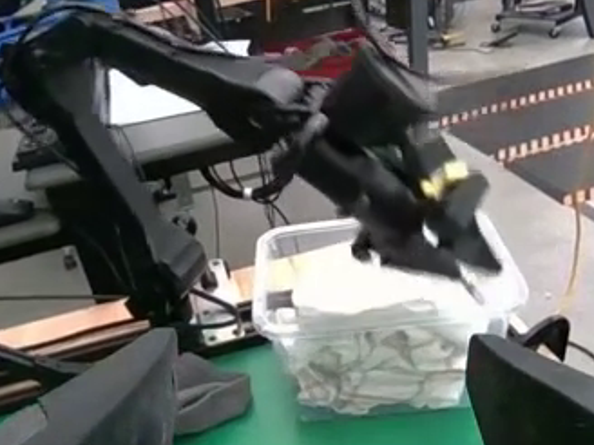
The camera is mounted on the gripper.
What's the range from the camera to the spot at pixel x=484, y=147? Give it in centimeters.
The depth is 319.5 cm.
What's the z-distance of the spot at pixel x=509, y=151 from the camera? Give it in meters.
3.139 m, roughly.
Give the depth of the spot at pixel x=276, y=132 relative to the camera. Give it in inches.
The depth is 19.7 in.
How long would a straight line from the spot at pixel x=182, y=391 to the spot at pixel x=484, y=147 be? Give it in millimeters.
Estimated: 2847 mm.
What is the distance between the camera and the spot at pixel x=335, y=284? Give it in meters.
That's 0.600 m.
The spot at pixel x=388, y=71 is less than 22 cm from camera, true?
no
